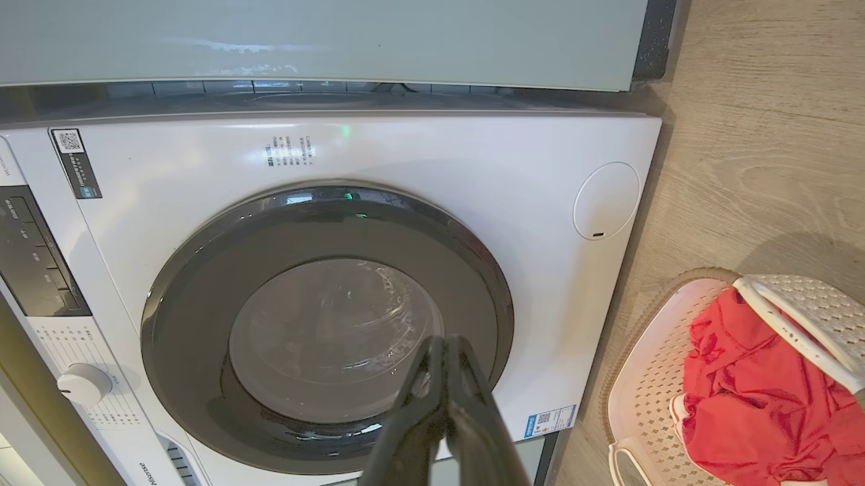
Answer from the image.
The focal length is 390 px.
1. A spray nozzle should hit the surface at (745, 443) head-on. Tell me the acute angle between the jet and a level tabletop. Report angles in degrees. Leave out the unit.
82
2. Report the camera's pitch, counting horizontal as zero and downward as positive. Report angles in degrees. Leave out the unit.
14
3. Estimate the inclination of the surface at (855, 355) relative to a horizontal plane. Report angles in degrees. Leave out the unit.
88
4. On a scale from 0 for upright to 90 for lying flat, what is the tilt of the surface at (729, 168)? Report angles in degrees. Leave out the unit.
90
